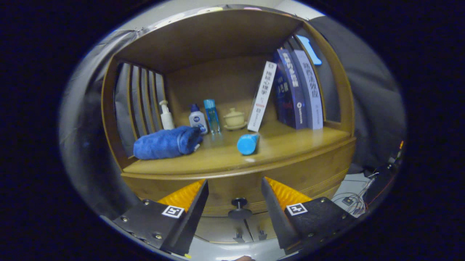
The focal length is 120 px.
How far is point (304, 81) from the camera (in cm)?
22.7
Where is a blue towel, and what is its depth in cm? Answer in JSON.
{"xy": [168, 143], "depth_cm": 22.4}
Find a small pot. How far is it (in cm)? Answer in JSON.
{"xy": [234, 117], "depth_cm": 38.9}
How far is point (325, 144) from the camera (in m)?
0.165
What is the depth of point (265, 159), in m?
0.168
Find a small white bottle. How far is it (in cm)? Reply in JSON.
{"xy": [196, 120], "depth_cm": 42.6}
